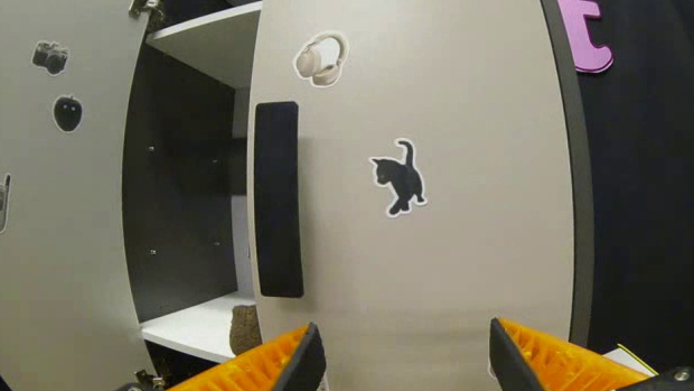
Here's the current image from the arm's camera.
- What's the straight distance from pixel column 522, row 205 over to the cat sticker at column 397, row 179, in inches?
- I get 3.9 inches.
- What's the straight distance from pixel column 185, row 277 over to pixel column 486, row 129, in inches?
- I get 20.5 inches.
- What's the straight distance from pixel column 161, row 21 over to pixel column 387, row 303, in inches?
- I get 21.6 inches.
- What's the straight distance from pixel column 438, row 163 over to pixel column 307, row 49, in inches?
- I get 6.4 inches.
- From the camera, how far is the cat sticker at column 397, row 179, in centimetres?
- Looks like 26.9 centimetres.
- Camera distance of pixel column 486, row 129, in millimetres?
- 254 millimetres, roughly.
